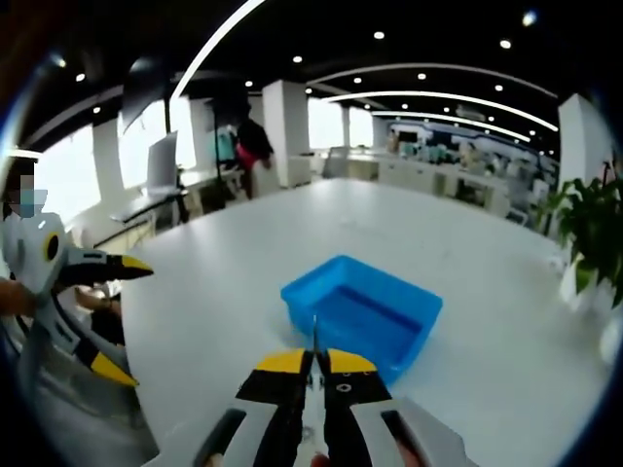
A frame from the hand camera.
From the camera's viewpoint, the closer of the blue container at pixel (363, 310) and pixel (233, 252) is the blue container at pixel (363, 310).
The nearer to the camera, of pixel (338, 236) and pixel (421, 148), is pixel (338, 236).
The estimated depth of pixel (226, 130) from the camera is one hundred forty-nine centimetres.
